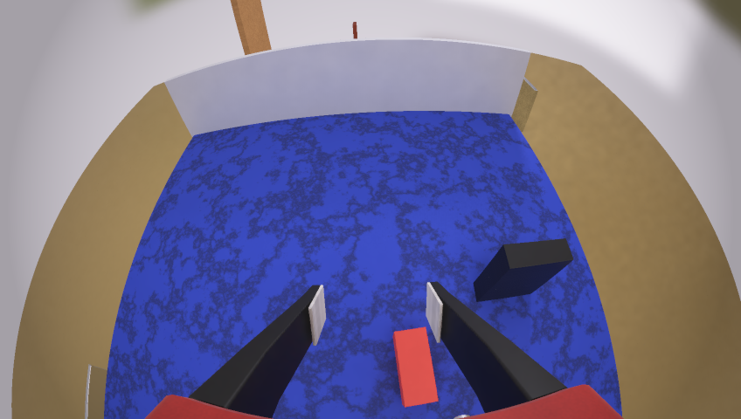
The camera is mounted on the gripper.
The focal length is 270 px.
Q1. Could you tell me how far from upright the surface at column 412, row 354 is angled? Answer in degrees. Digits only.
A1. 90

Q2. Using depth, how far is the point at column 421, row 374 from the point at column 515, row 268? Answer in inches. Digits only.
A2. 7

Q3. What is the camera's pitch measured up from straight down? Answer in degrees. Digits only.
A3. 37

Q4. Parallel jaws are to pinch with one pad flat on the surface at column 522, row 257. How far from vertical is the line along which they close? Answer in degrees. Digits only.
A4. 0

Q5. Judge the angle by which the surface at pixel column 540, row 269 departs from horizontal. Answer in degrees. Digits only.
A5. 90

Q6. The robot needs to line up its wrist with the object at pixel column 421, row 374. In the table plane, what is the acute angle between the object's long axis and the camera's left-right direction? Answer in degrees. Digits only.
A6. 84

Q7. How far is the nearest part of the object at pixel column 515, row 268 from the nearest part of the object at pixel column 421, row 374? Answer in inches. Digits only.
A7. 4

